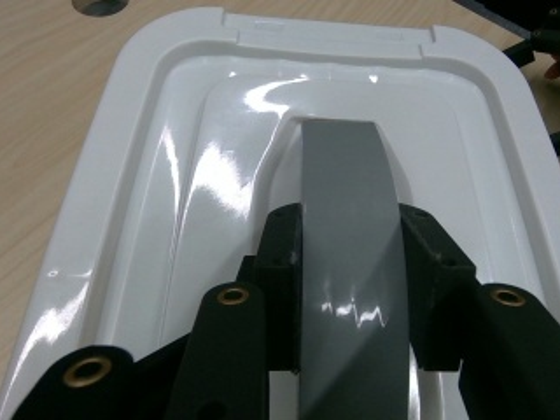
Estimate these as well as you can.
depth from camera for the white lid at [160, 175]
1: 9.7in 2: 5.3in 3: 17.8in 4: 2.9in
2: 5.3in
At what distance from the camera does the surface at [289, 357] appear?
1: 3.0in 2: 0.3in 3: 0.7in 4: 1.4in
1: 3.0in
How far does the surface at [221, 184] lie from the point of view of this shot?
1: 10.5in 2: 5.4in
2: 5.4in
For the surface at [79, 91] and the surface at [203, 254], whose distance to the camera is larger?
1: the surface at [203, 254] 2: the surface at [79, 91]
2: the surface at [79, 91]
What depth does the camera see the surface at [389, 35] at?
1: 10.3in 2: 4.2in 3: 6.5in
3: 6.5in
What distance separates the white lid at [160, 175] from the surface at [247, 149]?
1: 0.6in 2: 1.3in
2: 1.3in
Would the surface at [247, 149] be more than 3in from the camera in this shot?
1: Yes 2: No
1: Yes
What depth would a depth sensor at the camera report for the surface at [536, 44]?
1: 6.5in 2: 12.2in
2: 12.2in
